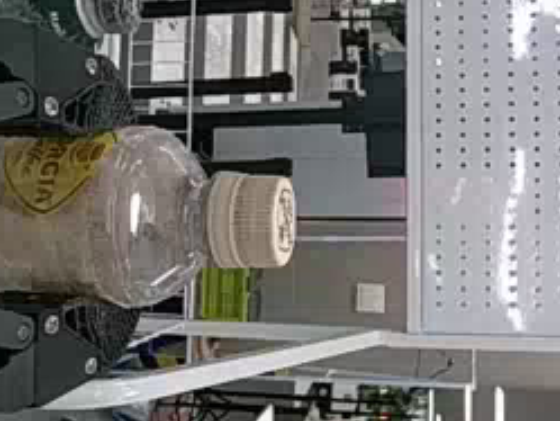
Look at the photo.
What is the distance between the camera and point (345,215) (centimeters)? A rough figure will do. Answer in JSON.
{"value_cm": 220}
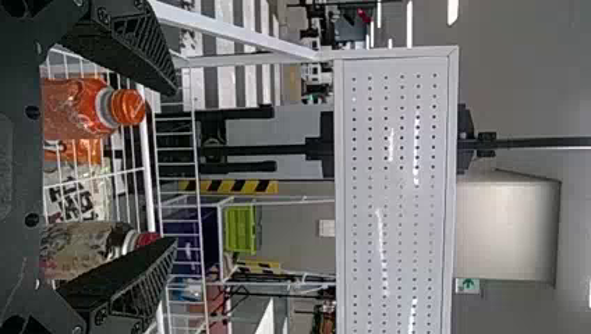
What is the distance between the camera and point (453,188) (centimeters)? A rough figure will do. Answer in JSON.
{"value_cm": 48}
